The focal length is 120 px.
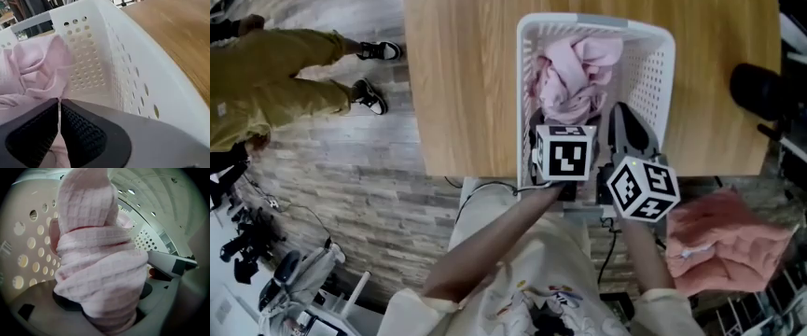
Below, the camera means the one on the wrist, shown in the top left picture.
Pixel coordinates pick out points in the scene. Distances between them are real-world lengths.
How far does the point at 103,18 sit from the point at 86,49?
64mm

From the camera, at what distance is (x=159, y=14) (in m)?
0.470

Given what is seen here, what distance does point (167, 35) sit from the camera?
0.385 metres

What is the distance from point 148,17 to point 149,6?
0.110m

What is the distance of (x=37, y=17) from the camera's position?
0.149 metres

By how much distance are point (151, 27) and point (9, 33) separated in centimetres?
45.2

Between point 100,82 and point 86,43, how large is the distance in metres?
0.096

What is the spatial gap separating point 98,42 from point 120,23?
0.086m

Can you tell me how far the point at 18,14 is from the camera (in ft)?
2.296

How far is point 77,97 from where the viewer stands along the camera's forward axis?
0.272 metres

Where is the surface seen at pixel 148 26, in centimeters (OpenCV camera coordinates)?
(17.4, -20.0, 43.0)

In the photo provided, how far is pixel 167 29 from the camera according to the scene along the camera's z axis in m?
0.404

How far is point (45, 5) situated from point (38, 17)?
90.6 cm

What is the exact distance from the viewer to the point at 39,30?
877 millimetres

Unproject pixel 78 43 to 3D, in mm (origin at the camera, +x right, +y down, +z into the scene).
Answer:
(-44, -68, 197)

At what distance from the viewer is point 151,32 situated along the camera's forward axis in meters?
0.408

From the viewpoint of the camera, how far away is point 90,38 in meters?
0.193

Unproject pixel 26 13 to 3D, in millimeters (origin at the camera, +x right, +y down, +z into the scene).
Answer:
(-620, -548, 705)
